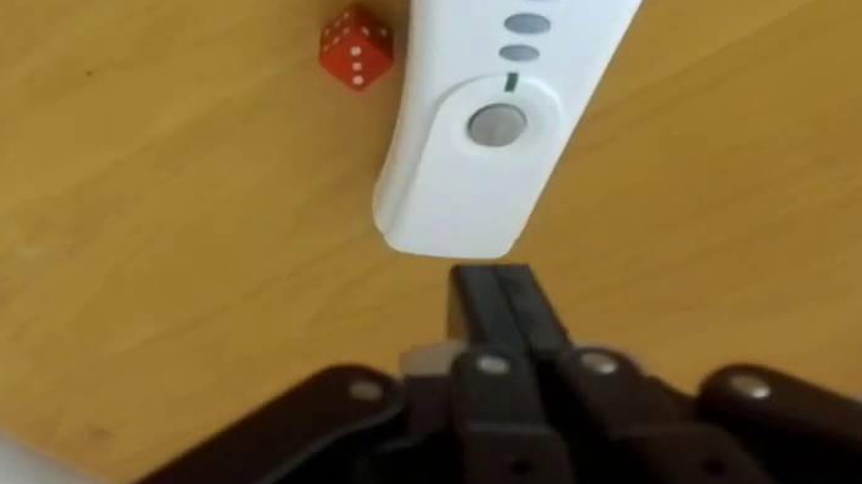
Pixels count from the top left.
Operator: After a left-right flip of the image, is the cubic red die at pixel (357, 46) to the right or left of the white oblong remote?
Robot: right
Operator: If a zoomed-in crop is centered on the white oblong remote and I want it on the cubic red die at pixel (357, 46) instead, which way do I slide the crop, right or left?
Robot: left
